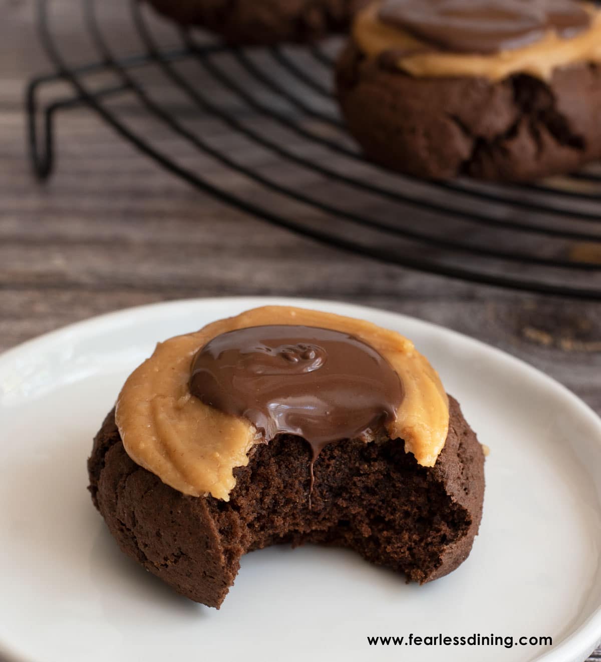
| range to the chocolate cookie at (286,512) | 25.4 cm |
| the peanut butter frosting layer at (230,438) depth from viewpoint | 23.9 cm |
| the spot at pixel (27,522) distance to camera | 25.1 cm |
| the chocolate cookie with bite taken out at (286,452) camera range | 25.1 cm |
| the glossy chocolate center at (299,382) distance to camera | 24.6 cm |
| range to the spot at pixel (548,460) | 27.2 cm |
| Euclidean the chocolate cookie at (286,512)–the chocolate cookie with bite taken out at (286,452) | 1.2 cm |
